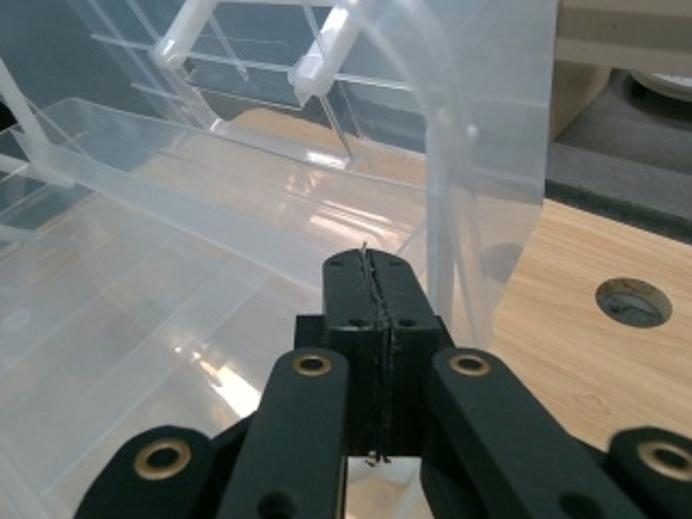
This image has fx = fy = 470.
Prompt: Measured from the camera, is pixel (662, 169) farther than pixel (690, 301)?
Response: Yes

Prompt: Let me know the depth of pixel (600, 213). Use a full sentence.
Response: From where the picture was taken, pixel (600, 213) is about 132cm away.

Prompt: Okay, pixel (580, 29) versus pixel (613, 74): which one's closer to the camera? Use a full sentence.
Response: Looking at pixel (580, 29) and pixel (613, 74), what sits nearer the lens is pixel (580, 29).

